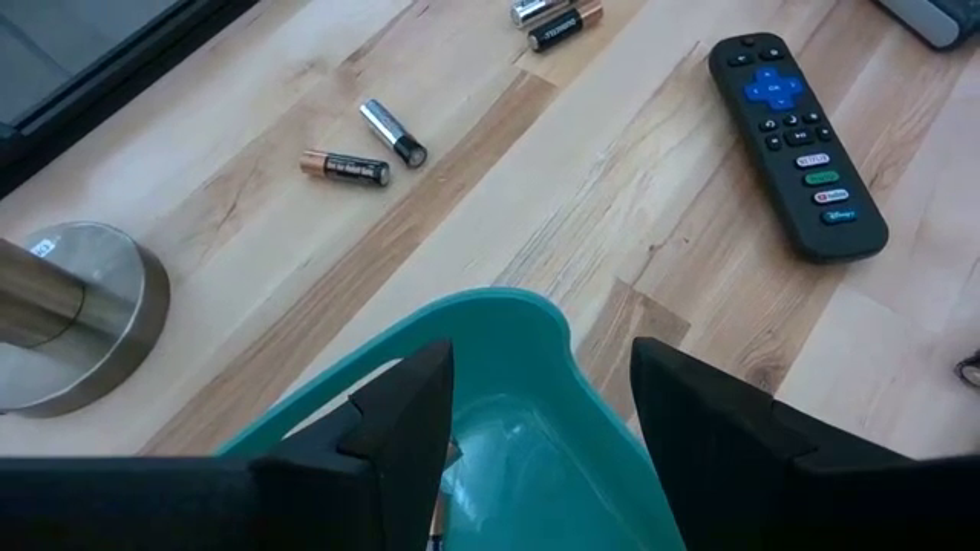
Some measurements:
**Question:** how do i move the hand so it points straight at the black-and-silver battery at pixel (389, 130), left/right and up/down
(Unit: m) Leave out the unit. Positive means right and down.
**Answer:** (-0.069, -0.040)

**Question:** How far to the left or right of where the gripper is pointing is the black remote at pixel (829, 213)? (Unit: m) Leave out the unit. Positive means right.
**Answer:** 0.141

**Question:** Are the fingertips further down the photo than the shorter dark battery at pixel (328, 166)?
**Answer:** yes

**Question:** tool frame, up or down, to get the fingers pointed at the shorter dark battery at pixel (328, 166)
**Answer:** up

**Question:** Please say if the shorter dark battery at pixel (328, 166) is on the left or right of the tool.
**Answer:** left

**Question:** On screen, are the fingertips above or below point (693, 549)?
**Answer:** above

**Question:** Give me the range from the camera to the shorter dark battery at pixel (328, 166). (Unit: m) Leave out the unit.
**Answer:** 0.269

